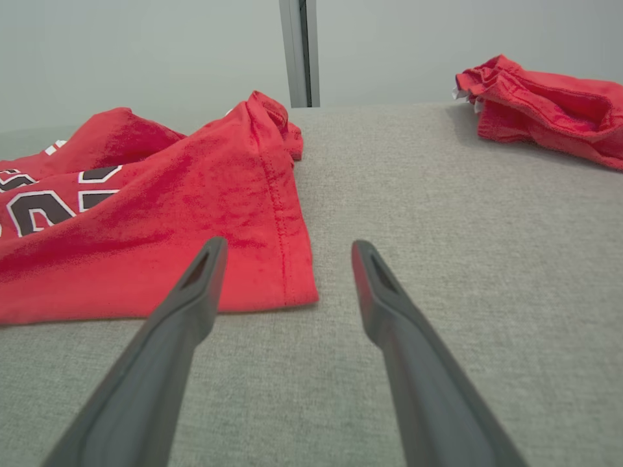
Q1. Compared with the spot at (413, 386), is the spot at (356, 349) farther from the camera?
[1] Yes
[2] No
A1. [1] Yes

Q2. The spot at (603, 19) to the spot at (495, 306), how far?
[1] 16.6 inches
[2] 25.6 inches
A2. [2] 25.6 inches

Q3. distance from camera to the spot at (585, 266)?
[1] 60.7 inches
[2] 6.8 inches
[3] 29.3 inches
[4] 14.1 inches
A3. [2] 6.8 inches

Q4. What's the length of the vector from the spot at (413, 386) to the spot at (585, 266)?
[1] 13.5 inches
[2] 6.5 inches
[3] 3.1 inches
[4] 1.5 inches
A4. [2] 6.5 inches

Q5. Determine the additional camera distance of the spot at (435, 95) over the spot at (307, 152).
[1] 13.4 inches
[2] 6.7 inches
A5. [1] 13.4 inches

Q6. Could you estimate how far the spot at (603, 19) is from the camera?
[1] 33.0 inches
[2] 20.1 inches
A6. [2] 20.1 inches

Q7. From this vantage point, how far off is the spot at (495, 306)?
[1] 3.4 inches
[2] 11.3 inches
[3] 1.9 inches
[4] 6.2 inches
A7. [4] 6.2 inches

